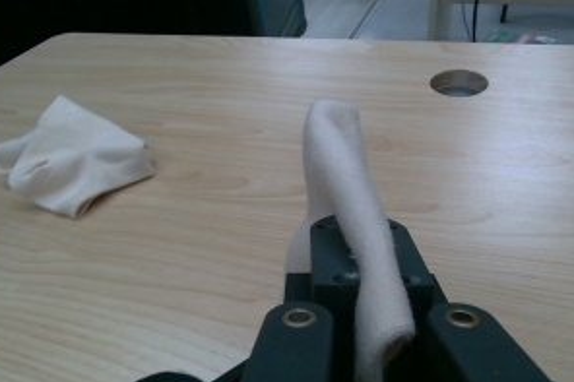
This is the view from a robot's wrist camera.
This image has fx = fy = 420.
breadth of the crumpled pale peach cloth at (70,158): 3.3 in
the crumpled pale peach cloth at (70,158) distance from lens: 12.1 in
